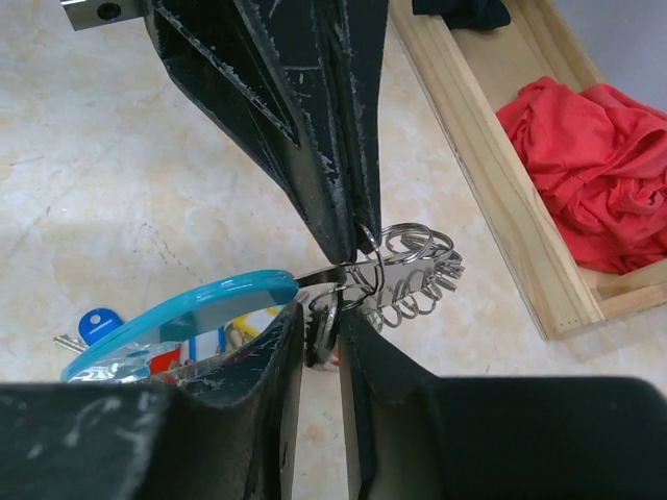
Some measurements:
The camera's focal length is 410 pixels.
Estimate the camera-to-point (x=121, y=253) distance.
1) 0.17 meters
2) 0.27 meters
2
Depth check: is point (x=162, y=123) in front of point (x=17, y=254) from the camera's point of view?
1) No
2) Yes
1
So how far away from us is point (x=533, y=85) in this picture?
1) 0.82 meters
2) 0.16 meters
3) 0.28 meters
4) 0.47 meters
4
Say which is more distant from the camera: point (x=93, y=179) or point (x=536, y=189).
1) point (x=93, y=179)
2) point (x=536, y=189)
2
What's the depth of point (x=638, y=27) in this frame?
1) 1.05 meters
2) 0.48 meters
2
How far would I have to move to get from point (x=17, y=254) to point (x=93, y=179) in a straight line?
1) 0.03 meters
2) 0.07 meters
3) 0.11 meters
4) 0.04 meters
2
